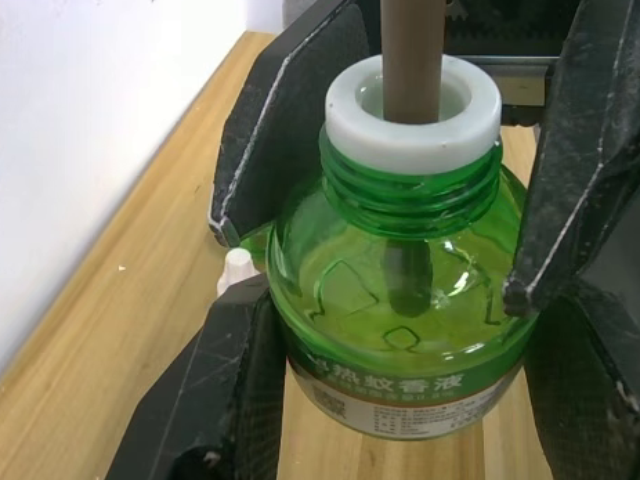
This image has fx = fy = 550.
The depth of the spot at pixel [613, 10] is 7.4 cm.
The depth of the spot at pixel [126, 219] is 36.5 cm.
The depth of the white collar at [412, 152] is 5.6 cm.
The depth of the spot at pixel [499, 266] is 6.6 cm.
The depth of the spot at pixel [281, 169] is 8.3 cm.
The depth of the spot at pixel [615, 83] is 6.5 cm.
